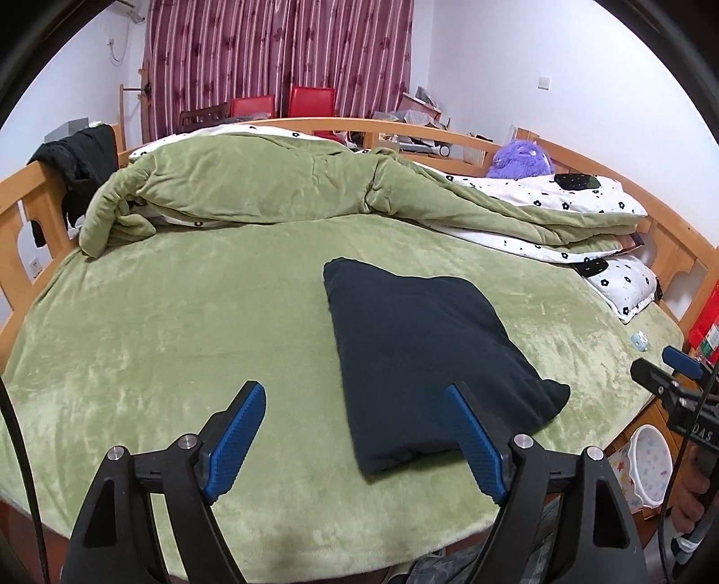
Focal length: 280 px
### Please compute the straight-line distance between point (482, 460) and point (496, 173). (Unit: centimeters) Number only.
143.2

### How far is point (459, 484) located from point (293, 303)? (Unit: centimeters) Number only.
36.9

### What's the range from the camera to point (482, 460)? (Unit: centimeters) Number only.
7.7

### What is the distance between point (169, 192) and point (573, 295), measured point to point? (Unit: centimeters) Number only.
111.7

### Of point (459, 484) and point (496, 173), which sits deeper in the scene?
point (496, 173)

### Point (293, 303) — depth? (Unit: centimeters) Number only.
46.0

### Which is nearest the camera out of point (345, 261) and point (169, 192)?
point (345, 261)

